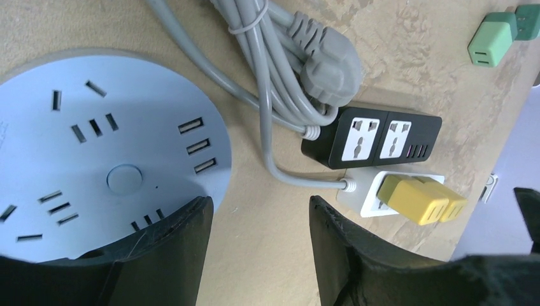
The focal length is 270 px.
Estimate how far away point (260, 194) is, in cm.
21.3
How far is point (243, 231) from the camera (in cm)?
21.9
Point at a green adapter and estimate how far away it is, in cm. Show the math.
Position in the image: (497, 32)
Edge pixels: (478, 28), (509, 48)
Apparent size = sqrt((509 - 478)**2 + (48 - 28)**2) = 37 px
Real size ~ 4.3 cm
Distance from the camera = focal length * real size / apparent size = 270 * 4.3 / 37 = 31.4 cm
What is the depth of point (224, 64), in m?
0.161
